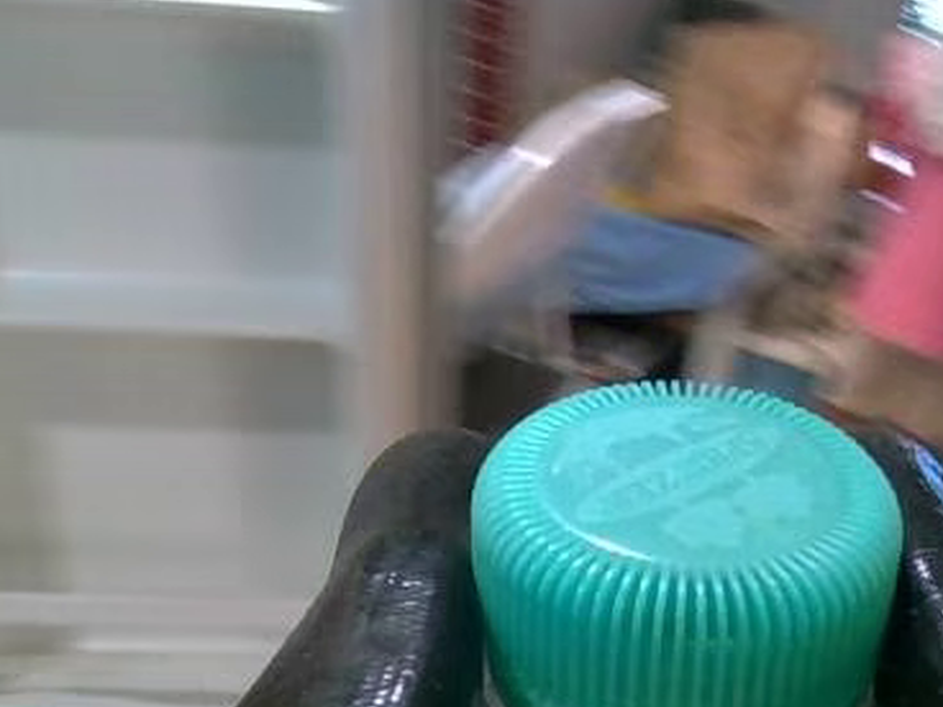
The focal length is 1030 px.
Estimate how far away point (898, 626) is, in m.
0.071
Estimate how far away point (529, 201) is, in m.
0.790
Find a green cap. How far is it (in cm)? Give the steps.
Location: (685, 544)
Edge pixels: (480, 590), (893, 590)
Apparent span = 893 - 480 = 413 px
True span ~ 2.8 cm
Distance from the camera = focal length * true span / apparent span = 1030 * 2.8 / 413 = 7.0 cm
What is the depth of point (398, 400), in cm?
72.0
